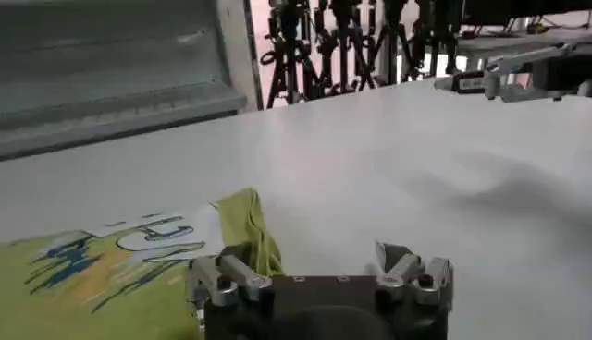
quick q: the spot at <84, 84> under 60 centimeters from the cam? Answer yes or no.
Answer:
no
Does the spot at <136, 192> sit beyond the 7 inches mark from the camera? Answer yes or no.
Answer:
yes
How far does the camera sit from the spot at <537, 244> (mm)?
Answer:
228 millimeters
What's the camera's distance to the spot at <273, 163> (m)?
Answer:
0.399 meters
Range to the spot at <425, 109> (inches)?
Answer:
21.9 inches
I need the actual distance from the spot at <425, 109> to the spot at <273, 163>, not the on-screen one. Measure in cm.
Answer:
32.7 centimeters
